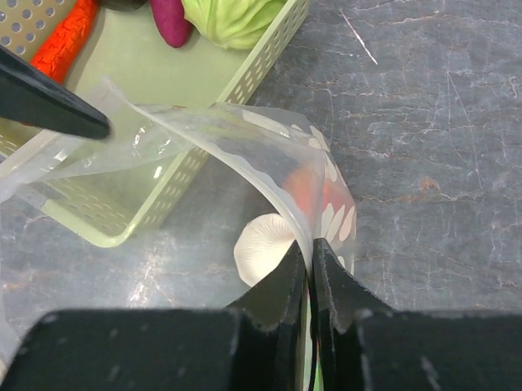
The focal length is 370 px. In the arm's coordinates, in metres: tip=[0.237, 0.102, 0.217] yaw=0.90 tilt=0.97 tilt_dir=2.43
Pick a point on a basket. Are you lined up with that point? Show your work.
Basket: at (254, 71)
Spot straight below the gripper: (301, 237)
Offset right in the picture ≈ -0.040 m
Offset up in the picture ≈ 0.144 m
Picture right, in the arm's axes = (cos(yaw), sin(yaw)) = (cos(0.90), sin(0.90)) = (0.622, 0.783)
Picture up, in the arm's axes = (-sin(yaw), cos(yaw)) = (-0.783, 0.622)
Move = offset right × picture right + offset up × picture up = -0.040 × (0.622, 0.783) + 0.144 × (-0.783, 0.622) = (-0.138, 0.058) m
Goal = tip + move = (0.237, 0.102) + (-0.138, 0.058) = (0.099, 0.160) m
Length of the move = √((-0.138)² + 0.058²) = 0.150 m
Lined up (within 0.02 m)? 0.150 ≥ 0.02, so no
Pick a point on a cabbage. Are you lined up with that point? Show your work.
Cabbage: at (231, 17)
Spot straight below the gripper: (301, 237)
Offset right in the picture ≈ -0.057 m
Offset up in the picture ≈ 0.180 m
Picture right, in the arm's axes = (cos(yaw), sin(yaw)) = (cos(0.90), sin(0.90)) = (0.622, 0.783)
Picture up, in the arm's axes = (-sin(yaw), cos(yaw)) = (-0.783, 0.622)
Move = offset right × picture right + offset up × picture up = -0.057 × (0.622, 0.783) + 0.180 × (-0.783, 0.622) = (-0.176, 0.067) m
Goal = tip + move = (0.237, 0.102) + (-0.176, 0.067) = (0.061, 0.169) m
Length of the move = √((-0.176)² + 0.067²) = 0.188 m
Lined up (within 0.02 m)? 0.188 ≥ 0.02, so no
